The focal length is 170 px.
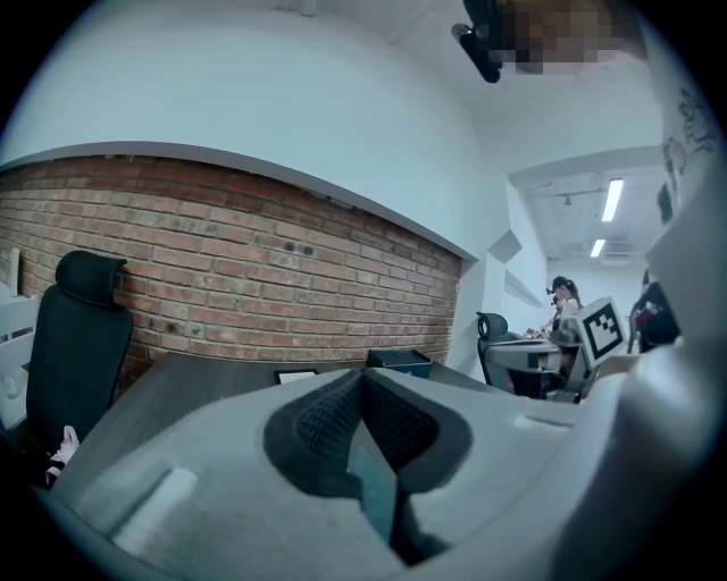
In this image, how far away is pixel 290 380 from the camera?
0.476 m

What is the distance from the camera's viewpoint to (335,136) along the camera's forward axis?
1.661ft

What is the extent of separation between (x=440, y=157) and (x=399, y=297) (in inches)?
32.34

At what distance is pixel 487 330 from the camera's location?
0.795m

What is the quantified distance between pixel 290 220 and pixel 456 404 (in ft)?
2.261

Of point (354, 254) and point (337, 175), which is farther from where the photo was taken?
point (354, 254)

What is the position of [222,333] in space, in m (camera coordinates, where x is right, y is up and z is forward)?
(-0.492, -0.165, 0.493)

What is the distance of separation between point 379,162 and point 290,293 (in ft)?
2.054

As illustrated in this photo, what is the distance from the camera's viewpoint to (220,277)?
0.489 meters

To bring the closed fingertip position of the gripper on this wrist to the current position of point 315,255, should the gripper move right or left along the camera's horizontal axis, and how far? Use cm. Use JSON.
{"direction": "left", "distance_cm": 19.2}

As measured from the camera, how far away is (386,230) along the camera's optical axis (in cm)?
81.6

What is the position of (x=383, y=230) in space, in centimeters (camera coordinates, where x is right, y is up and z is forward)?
(10.2, 26.9, 80.6)

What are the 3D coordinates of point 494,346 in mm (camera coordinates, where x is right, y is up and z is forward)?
(179, -82, 191)

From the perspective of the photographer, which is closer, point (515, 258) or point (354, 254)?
point (354, 254)

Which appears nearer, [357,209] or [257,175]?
[257,175]

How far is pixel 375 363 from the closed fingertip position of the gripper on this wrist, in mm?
593

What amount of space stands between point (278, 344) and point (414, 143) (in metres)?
1.088

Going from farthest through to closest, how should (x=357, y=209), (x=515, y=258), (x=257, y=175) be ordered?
1. (x=515, y=258)
2. (x=357, y=209)
3. (x=257, y=175)

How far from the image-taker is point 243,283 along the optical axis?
0.529 meters

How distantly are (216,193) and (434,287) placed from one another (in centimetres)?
116.9

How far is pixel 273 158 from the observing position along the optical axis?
423mm

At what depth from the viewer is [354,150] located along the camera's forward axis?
0.548 metres

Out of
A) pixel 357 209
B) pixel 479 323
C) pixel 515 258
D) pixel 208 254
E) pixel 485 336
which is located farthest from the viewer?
pixel 515 258

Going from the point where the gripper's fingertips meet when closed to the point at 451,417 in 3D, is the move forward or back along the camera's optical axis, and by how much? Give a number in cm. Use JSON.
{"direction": "back", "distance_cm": 5.8}

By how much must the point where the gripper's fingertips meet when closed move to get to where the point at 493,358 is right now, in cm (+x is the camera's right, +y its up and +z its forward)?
(16.7, -4.3, 7.7)

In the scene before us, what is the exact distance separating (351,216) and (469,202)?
2.610ft

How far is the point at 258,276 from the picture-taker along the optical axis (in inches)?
21.79
